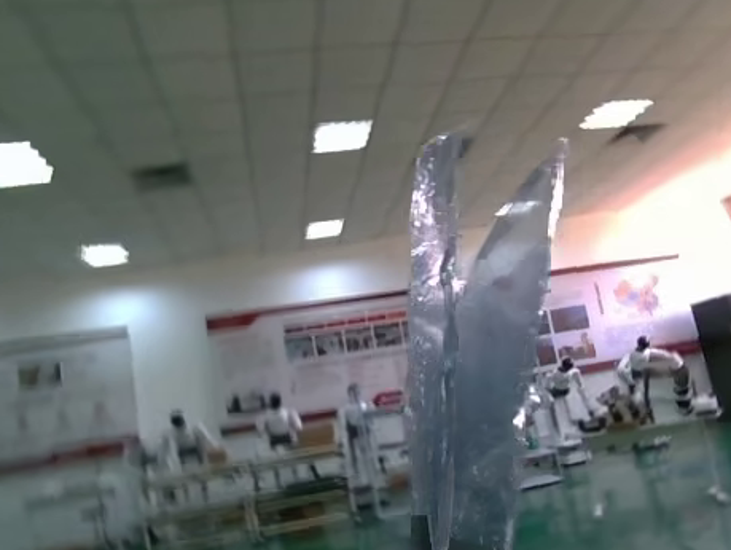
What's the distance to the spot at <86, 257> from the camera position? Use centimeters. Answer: The spot at <86, 257> sits about 775 cm away.
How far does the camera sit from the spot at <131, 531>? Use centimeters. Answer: I'd estimate 712 cm.
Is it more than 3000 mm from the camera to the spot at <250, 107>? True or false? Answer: true
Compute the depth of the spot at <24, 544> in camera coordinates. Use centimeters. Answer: I'd say 705 cm.
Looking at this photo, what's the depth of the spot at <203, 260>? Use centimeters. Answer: It's about 851 cm away.
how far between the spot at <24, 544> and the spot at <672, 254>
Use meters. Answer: Estimated: 9.05 m.
